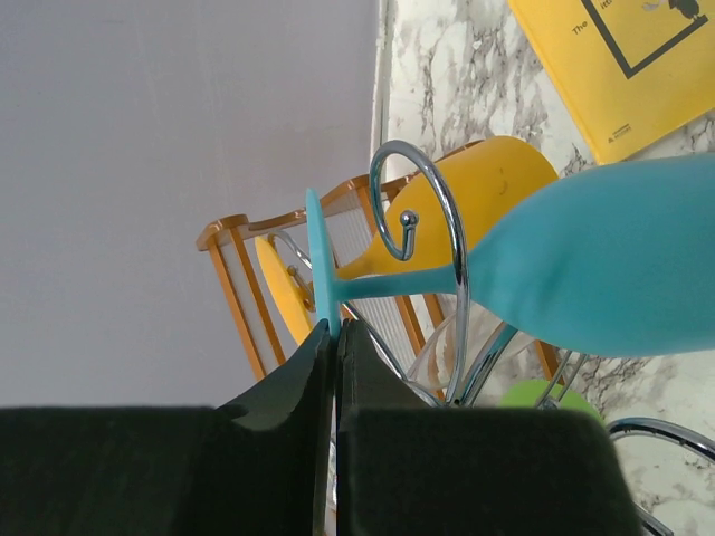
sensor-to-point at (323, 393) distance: 0.08 m
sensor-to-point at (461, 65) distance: 0.50 m
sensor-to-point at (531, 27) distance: 0.41 m
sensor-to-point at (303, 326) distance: 0.23 m
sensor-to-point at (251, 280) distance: 0.42 m
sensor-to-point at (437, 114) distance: 0.55 m
